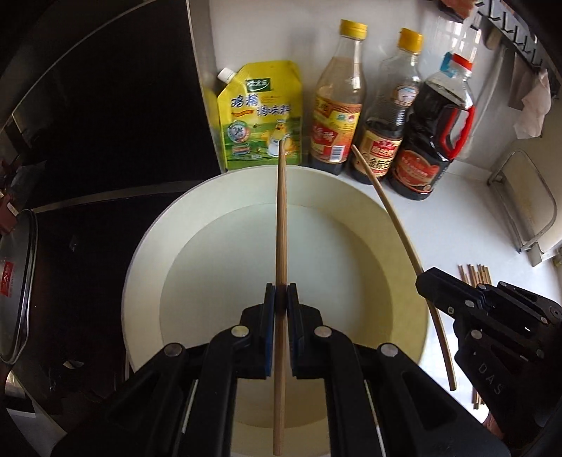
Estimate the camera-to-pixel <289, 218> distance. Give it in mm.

It's about 267 mm away.

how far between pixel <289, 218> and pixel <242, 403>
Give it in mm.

roughly 218 mm

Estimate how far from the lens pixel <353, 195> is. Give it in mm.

Roughly 229 mm.

